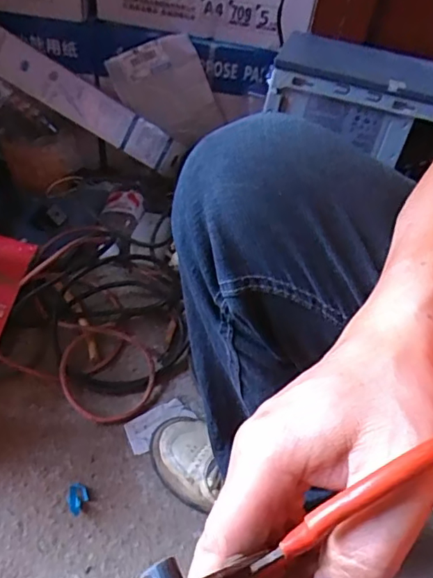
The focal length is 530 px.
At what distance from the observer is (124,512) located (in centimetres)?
62.9

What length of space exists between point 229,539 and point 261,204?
191mm

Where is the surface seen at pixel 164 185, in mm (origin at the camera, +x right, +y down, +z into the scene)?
(-91, -178, 946)

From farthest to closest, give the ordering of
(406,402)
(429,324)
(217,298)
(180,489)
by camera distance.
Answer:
(180,489), (217,298), (429,324), (406,402)

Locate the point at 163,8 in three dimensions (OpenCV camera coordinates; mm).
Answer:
(-75, -390, 789)

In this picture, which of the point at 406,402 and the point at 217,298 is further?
the point at 217,298

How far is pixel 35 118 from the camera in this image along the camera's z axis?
2.852ft

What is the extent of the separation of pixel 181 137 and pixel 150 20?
0.587 feet

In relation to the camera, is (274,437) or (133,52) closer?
(274,437)

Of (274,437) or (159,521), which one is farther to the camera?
(159,521)

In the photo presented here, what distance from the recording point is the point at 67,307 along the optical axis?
76.7cm

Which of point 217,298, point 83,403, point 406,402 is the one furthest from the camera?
point 83,403

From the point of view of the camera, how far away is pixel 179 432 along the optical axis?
25.51 inches

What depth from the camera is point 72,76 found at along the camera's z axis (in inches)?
33.19

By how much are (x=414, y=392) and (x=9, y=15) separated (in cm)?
85.8

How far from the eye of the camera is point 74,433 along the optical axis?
0.683 meters

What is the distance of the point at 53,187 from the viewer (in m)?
0.894

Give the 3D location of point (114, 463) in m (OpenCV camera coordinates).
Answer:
(-0.132, 0.227, 0.664)

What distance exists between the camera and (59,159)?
884 millimetres

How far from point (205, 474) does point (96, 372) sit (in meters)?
0.230

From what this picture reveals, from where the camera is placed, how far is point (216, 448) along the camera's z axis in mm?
495

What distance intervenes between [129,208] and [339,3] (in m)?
0.411

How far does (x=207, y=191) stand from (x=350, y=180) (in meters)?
0.086
